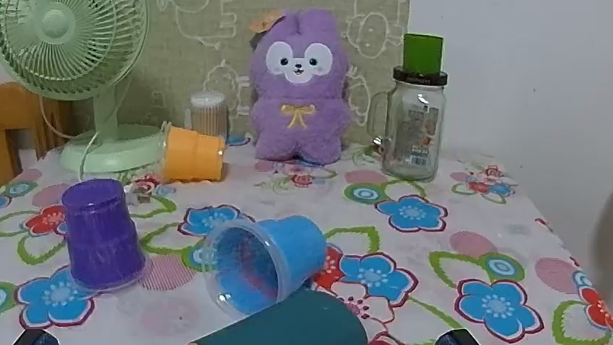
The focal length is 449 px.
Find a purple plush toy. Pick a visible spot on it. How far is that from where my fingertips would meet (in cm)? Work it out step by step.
Where the fingertips would meet: pixel (248, 328), depth ≈ 12.9 cm
Purple plush toy: pixel (300, 90), depth ≈ 57.6 cm
Ahead = object depth − fingertip depth = 57.6 − 12.9 = 44.7 cm
Right of the fingertips ≈ 7.2 cm
Down from the fingertips ≈ -18.7 cm
Total distance = √(ahead² + right² + down²) = √(44.7² + 7.2² + (-18.7)²) = 49.0 cm
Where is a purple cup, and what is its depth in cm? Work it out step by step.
Position in the image: (102, 236)
Edge pixels: (82, 180), (115, 289)
Span in pixels = √((115 − 82)² + (289 − 180)²) = 114 px
Actual span ≈ 9.4 cm
Depth = focal length × actual span ÷ span in pixels = 449 × 9.4 ÷ 114 = 37.0 cm
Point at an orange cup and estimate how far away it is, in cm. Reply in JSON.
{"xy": [195, 153], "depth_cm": 53.1}
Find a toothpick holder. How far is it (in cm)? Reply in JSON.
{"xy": [209, 112], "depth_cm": 66.2}
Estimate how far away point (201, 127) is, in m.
0.68
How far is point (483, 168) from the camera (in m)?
0.60
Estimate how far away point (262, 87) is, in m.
0.61
